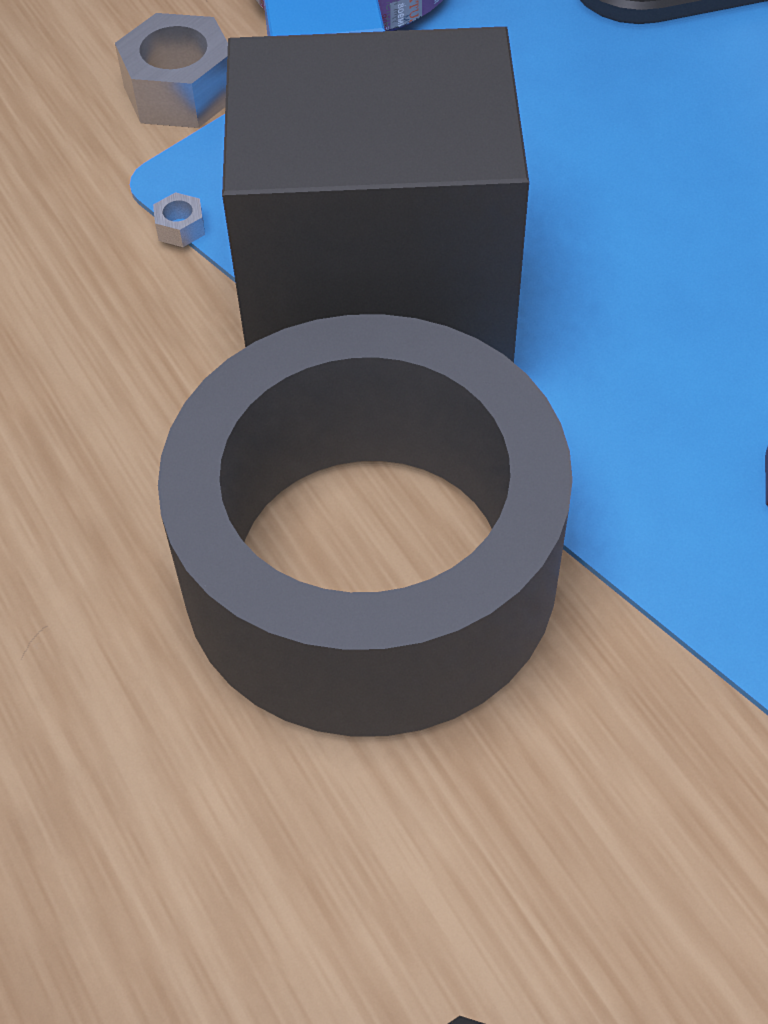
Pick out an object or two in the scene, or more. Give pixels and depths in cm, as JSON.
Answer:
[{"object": "nut", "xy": [180, 87], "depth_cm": 50.4}]

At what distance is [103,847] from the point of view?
362mm

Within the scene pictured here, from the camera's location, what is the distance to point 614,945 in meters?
0.345

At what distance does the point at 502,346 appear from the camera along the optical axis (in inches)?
16.74

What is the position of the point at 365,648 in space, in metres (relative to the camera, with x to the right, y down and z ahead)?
(-0.004, 0.033, 0.336)

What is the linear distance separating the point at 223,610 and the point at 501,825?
92 mm

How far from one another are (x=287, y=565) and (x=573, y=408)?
103 millimetres

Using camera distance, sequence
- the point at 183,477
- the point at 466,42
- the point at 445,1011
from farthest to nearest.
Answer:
1. the point at 466,42
2. the point at 183,477
3. the point at 445,1011

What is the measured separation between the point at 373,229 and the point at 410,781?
0.149 meters

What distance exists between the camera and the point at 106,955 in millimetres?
346

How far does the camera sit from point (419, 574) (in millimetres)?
407

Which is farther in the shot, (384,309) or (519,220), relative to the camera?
(384,309)

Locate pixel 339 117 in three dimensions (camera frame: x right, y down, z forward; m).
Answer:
(-0.012, -0.109, 0.386)

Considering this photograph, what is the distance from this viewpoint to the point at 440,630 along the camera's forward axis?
13.32 inches

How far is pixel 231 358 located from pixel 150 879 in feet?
0.462

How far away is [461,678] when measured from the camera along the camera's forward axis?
0.360m

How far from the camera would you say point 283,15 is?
0.489 metres

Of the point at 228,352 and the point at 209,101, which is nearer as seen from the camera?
the point at 228,352
